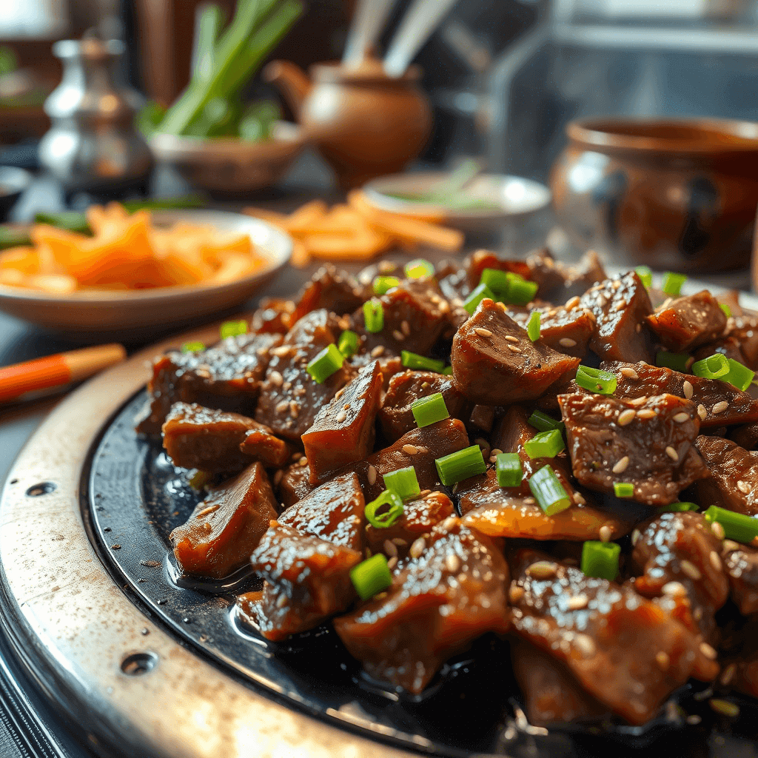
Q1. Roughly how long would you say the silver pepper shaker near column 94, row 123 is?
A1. 13.1cm.

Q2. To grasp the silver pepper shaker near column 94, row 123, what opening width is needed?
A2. 7.8cm.

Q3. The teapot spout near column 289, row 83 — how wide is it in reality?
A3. 2.8cm.

